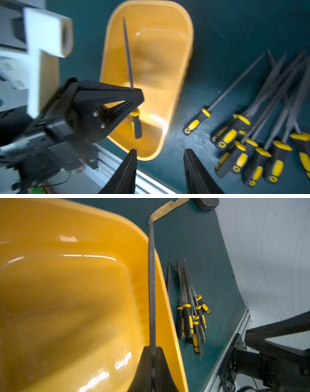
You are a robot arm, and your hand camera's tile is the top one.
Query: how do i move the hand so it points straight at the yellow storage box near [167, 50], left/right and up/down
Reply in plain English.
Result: Jog 0.024m to the right and 0.066m up.
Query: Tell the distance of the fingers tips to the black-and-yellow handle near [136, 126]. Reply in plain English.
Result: Something like 0.084m.
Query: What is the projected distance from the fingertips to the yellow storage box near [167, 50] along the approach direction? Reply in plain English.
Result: 0.182m.
